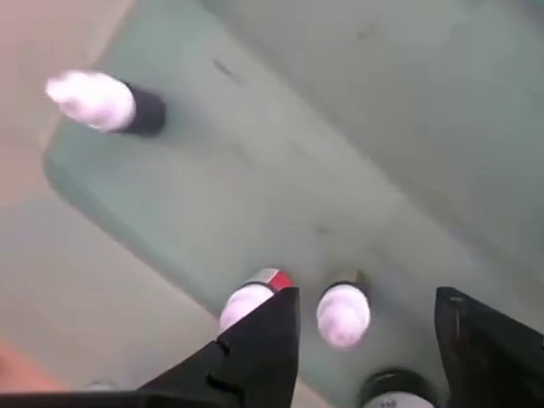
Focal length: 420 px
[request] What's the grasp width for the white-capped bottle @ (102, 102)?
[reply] 0.018 metres
